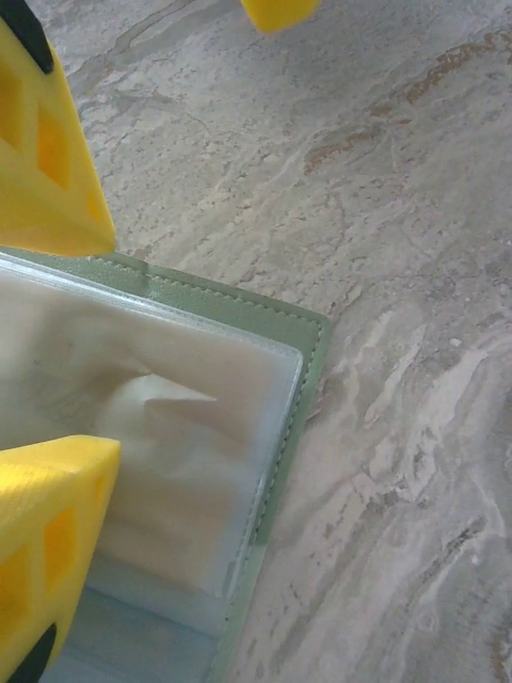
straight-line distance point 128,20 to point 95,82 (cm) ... 4.3
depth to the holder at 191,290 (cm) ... 12.1
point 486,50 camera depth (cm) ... 16.9
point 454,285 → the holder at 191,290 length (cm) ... 7.7
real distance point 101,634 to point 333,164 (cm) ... 14.6
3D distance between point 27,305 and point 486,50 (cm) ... 20.0
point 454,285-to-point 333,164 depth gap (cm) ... 2.1
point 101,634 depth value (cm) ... 8.6
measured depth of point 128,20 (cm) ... 17.9
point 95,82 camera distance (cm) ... 16.1
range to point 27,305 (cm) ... 11.9
